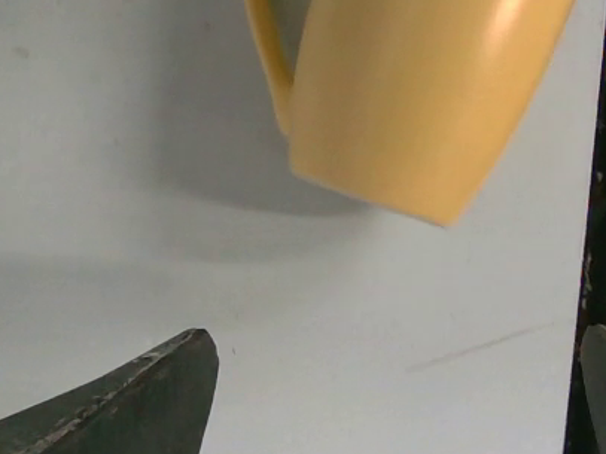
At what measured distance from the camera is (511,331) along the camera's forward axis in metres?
0.256

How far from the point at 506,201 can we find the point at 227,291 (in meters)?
0.116

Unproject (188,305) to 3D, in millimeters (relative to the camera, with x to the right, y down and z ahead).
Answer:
(-41, 30, 246)

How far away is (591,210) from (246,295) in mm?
147

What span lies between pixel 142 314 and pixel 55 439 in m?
0.158

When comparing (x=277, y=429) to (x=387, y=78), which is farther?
(x=277, y=429)

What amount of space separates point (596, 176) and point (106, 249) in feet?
0.643

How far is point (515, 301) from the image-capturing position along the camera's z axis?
25.5 cm

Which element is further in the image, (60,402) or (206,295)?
(206,295)

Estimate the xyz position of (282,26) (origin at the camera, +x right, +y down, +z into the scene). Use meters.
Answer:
(-0.006, -0.074, 0.246)

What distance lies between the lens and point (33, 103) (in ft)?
0.790

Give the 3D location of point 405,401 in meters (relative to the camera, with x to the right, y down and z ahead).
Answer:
(0.042, 0.071, 0.253)

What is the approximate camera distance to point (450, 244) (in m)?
0.253

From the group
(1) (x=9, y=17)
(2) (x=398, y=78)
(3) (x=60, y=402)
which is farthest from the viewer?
(1) (x=9, y=17)

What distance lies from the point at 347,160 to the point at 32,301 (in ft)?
0.425

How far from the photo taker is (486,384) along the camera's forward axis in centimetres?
25.5

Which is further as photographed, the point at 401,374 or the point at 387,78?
the point at 401,374

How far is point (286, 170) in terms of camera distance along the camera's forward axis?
0.247 metres

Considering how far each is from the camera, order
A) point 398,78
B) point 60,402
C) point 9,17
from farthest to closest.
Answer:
point 9,17
point 398,78
point 60,402

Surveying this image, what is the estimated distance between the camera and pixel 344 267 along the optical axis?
0.820ft

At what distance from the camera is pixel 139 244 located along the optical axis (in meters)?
0.245

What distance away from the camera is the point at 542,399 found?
25.7 cm

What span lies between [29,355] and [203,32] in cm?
13.2
